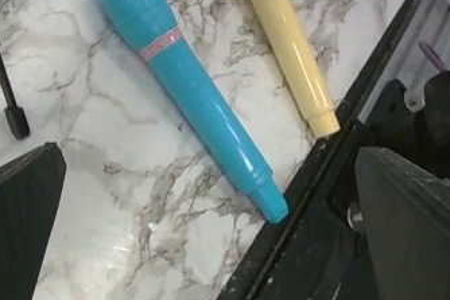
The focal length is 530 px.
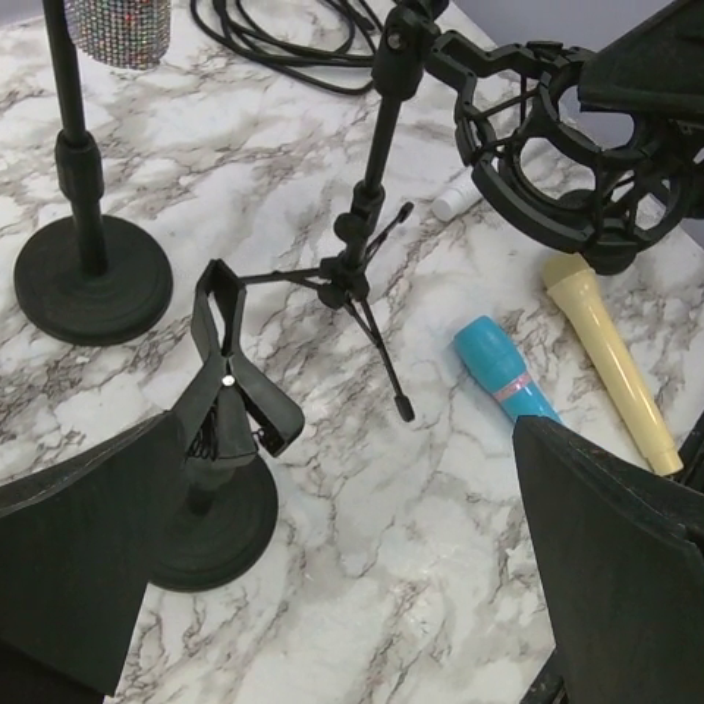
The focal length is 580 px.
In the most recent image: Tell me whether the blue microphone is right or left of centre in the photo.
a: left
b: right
b
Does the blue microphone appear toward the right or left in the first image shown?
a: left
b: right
a
